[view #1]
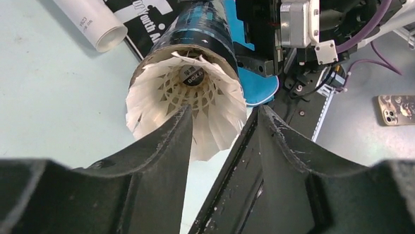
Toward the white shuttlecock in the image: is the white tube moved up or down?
down

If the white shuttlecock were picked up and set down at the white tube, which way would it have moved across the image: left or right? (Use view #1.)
left

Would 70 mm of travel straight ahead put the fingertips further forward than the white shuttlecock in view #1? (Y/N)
Y

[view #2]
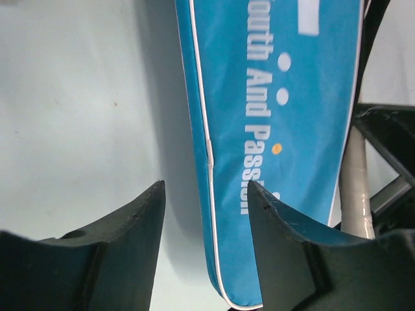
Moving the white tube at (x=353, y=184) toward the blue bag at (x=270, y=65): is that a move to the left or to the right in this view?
left

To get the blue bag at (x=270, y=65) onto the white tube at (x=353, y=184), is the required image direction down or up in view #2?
down

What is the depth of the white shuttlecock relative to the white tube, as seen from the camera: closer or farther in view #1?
closer

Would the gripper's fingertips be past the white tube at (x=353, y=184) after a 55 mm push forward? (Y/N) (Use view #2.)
Y

